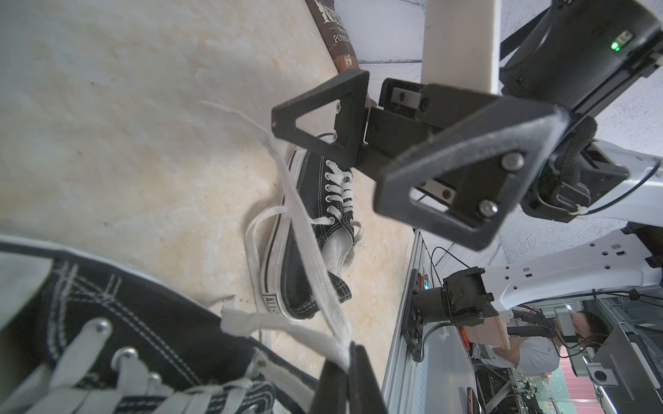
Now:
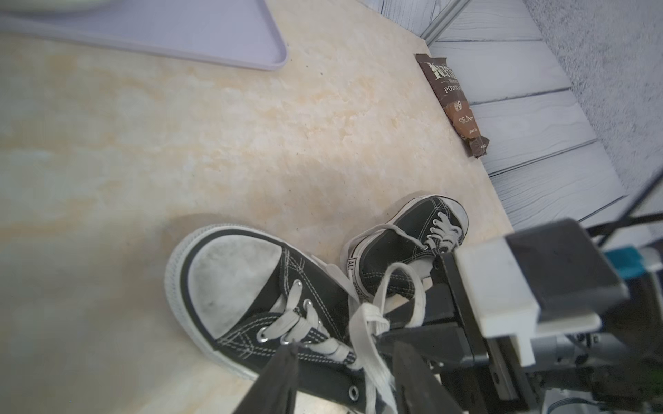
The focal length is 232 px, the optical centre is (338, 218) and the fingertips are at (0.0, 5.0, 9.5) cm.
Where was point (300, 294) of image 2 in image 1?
[102, 343]
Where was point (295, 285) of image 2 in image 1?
[91, 329]
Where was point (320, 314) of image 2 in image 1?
[155, 365]
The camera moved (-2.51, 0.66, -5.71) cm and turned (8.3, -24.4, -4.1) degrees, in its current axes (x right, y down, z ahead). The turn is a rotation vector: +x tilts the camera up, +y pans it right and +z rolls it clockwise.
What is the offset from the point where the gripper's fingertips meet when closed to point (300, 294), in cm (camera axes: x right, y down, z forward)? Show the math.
Match in image 1: (102, 343)
Lens distortion: small
Without the rotation = (102, 343) rotated by (-8.3, 24.4, 4.1) degrees = (233, 337)
Disparity in x = 233 − 300 = -67 px
Pixels from centre = 233 − 338 = -105 px
Depth = (focal length × move right − pixels from centre × move ahead) / disparity = (232 × (-2.51) − (-105) × (-5.71)) / (-67) = (-582.32 − 599.55) / (-67) = -1181.87 / (-67) = 17.6 cm
Right of the camera ≈ -2.9 cm
Down from the camera ≈ 5.4 cm
From the fingertips = (right, down, depth) − fingertips = (-2.9, 5.4, 17.6) − (0.0, 5.0, 9.5) = (-2.9, 0.4, 8.1) cm
Between the fingers? no
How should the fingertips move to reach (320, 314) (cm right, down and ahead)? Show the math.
Match in image 1: (155, 365)
Lens distortion: small
Without the rotation = (155, 365) rotated by (-8.3, 24.4, 4.1) degrees = (263, 369)
Disparity in x = 263 − 320 = -57 px
Pixels from centre = 263 − 338 = -75 px
Depth = (focal length × move right − pixels from centre × move ahead) / disparity = (232 × (-2.51) − (-75) × (-5.71)) / (-57) = (-582.32 − 428.25) / (-57) = -1010.57 / (-57) = 17.7 cm
Right of the camera ≈ -1.4 cm
Down from the camera ≈ 6.8 cm
From the fingertips = (right, down, depth) − fingertips = (-1.4, 6.8, 17.7) − (0.0, 5.0, 9.5) = (-1.4, 1.8, 8.2) cm
Between the fingers? no
